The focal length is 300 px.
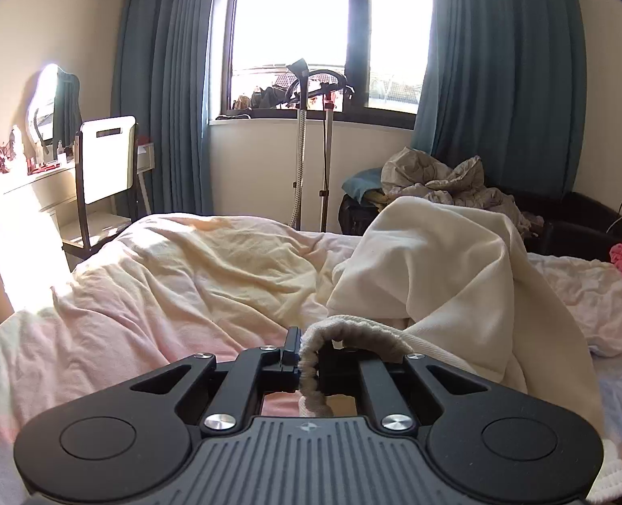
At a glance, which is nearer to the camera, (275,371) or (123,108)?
(275,371)

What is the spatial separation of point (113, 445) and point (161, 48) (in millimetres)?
1967

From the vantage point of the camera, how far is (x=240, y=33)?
5.011ft

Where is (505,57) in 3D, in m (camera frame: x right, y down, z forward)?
(1.194, -1.216, 1.268)

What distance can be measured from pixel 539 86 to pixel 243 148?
6.456 feet

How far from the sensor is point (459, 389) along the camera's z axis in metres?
0.077

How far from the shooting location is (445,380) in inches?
3.24

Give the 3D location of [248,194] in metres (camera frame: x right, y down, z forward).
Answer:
(-0.367, -0.341, 1.734)

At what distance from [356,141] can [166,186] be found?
114.3 centimetres

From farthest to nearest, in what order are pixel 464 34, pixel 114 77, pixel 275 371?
pixel 114 77 → pixel 464 34 → pixel 275 371

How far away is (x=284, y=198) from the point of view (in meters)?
1.720

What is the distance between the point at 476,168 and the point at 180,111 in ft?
5.243

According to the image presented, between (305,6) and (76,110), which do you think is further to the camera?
(305,6)

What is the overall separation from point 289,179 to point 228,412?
168.1 centimetres

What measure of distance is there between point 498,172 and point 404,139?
63.2 cm

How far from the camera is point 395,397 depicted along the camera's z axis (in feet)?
0.228

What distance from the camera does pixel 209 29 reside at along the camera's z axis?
1.398 meters

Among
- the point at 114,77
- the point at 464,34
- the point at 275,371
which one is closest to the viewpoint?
the point at 275,371

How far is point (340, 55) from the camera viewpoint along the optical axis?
5.097ft

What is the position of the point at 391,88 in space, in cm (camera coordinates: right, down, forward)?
(46.7, -96.0, 153.1)

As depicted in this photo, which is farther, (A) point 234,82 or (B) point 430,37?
(A) point 234,82

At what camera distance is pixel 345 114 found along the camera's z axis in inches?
63.64

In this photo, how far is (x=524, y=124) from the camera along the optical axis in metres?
1.440
